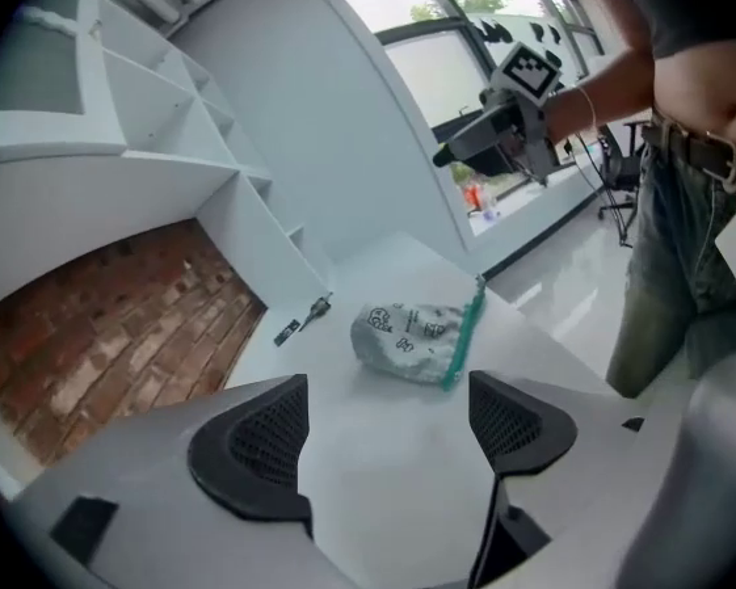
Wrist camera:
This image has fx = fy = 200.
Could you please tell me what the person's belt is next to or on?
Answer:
The belt is around the waist of the person's jeans.
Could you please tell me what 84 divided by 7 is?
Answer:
84 divided by 7 is 12.
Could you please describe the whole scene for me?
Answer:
A gripper with two black, textured fingers is pointed at a white surface in a bright room, where a patterned grey item and a small dark object are lying. White shelving and a brick area are on the left, while a person stands on the right near some windows. The person is holding a device with a black-and-white square marker on it.
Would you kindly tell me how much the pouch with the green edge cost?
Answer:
Sorry, the photo can't show its price.
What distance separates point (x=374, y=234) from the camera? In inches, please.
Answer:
Approx. 42.0 in
